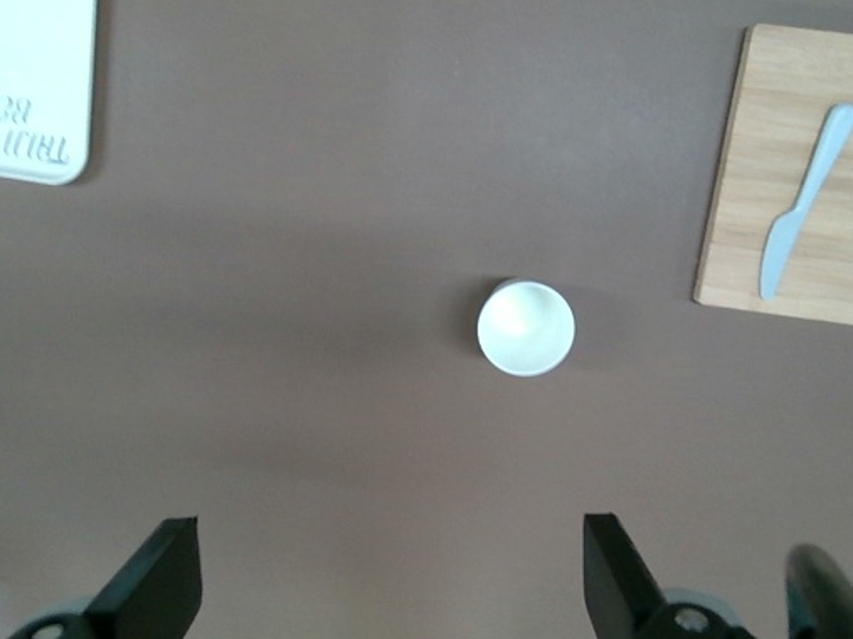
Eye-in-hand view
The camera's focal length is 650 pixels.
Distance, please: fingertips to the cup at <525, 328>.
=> 17.1 in
